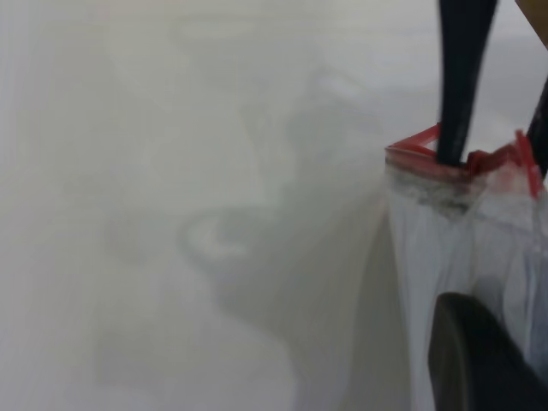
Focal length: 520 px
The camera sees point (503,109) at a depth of 0.459 m.
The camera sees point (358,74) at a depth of 0.462 m.
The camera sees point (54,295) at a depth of 0.299 m.
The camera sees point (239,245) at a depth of 0.335 m.
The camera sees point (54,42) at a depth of 0.438 m.
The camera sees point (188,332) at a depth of 0.295 m.
